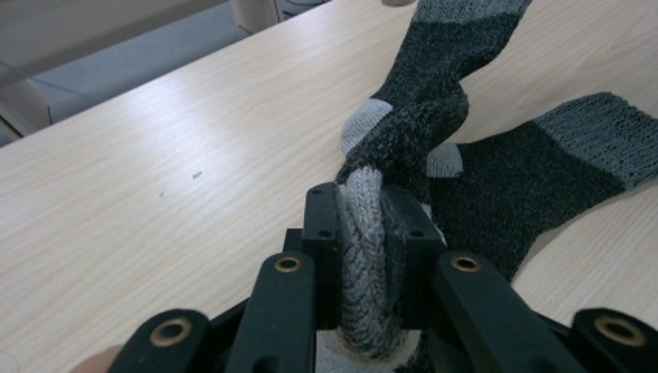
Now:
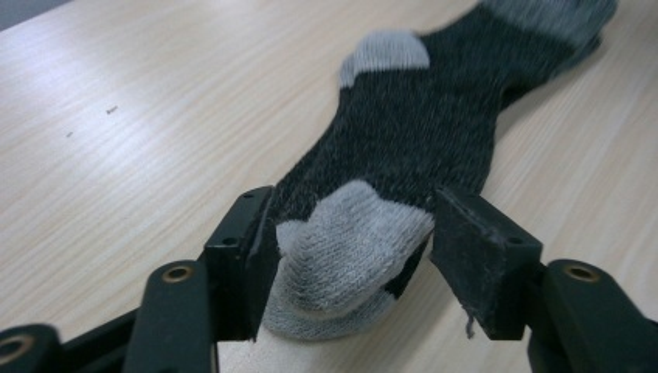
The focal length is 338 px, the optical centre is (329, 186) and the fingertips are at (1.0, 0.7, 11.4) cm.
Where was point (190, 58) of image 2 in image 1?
[267, 130]
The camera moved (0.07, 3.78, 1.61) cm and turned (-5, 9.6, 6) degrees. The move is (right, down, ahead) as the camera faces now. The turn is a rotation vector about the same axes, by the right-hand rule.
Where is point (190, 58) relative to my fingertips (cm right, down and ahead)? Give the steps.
Same point in image 1: (267, 130)
Lens distortion: small
With the camera's turn undone = (267, 130) rotated by (5, -9.6, -6) degrees = (197, 106)
Shift in y = 106 - 58 = 48 px
Pixels from centre = 106 - 186 = -80 px
Depth = (focal length * move down - pixels from centre * move ahead) / shift = (338 * 3.78 - (-80) * 1.61) / 48 = (1277.64 - (-128.8)) / 48 = 1406.44 / 48 = 29.3 cm
Right of the camera: about -12.2 cm
Down from the camera: about -11.3 cm
From the fingertips = (right, down, depth) - fingertips = (-12.2, -11.3, 29.3) - (1.0, 0.7, 11.4) = (-13.2, -12.0, 17.9) cm
Between the fingers? no
